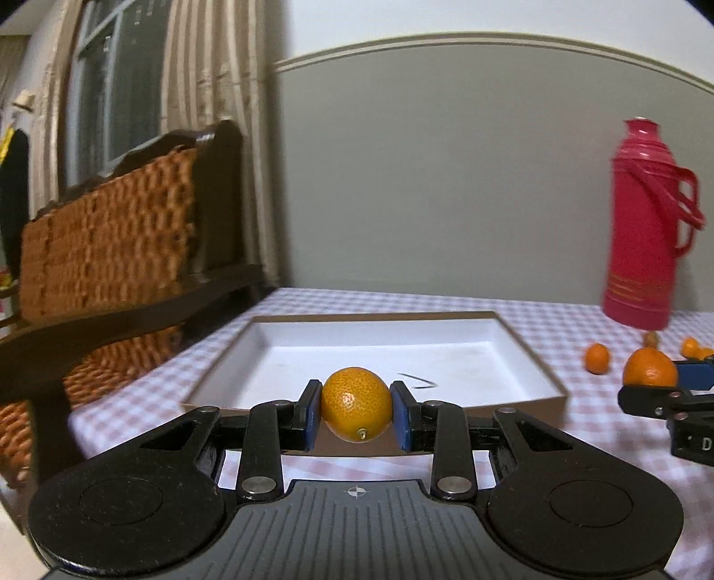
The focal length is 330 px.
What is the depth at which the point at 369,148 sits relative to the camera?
25.55 inches

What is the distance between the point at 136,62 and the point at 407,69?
134.1 cm

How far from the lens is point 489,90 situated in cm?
52.6

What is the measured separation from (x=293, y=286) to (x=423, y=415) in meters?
0.735

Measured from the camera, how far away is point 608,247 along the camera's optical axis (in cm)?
53.4

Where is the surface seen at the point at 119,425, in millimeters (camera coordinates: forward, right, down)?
(268, -249, 125)

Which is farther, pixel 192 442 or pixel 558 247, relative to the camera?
pixel 558 247

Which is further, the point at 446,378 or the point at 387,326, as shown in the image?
the point at 387,326

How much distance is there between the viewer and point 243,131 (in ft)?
2.167

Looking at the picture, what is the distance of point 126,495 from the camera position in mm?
47

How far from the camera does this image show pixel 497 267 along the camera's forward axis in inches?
25.05

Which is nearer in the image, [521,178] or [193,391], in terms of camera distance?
[193,391]

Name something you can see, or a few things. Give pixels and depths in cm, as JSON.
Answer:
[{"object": "small yellow-orange citrus", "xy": [356, 402], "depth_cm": 13.2}, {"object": "white floor", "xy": [384, 353], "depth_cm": 42.0}, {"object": "wicker-backed wooden chair", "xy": [112, 277], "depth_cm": 69.3}]

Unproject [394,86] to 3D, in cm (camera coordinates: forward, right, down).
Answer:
(58.6, 8.0, -46.4)

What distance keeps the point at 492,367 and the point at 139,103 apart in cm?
159.0

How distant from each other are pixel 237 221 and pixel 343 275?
0.277 metres

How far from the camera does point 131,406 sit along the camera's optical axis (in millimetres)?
303

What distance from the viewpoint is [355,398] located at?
0.133 meters
